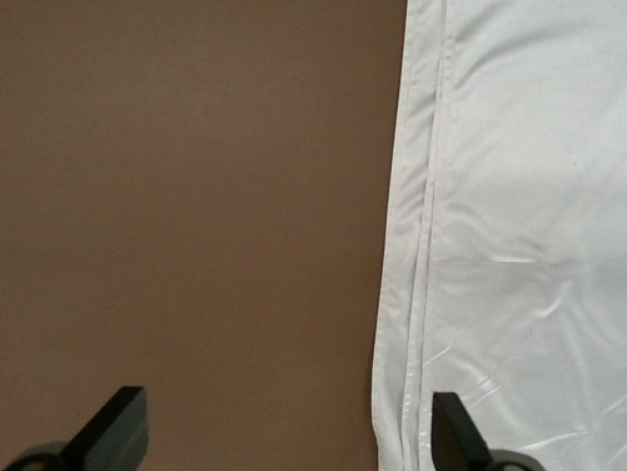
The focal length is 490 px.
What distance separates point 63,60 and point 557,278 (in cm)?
64.8

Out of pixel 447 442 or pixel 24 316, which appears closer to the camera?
pixel 447 442

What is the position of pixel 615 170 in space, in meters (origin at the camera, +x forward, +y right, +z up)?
(0.554, 0.350, 0.075)

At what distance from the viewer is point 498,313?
0.598 metres

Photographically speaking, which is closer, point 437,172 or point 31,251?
point 437,172

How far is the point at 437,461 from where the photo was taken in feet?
0.471

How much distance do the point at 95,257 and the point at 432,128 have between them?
1.466 feet

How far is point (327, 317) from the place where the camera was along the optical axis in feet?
2.027

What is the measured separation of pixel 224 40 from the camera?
0.555 m

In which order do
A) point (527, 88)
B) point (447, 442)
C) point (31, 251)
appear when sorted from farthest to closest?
1. point (31, 251)
2. point (527, 88)
3. point (447, 442)

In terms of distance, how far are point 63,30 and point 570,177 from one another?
0.617m

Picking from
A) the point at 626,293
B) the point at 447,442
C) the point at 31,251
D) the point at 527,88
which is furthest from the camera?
the point at 31,251

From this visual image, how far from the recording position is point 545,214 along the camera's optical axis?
0.569m

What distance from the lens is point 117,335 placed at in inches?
25.26

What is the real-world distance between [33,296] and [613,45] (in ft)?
2.516

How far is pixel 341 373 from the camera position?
2.076 ft

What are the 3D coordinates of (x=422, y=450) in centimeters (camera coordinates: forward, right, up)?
(63.9, 14.4, -28.4)

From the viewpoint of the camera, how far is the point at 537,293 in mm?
590

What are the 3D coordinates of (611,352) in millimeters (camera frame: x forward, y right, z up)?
(600, 374, -147)

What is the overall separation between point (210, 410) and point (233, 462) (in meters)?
0.085

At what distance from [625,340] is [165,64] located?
651 millimetres

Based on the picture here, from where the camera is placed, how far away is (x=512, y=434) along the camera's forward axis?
631 millimetres

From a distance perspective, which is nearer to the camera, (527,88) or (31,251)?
(527,88)
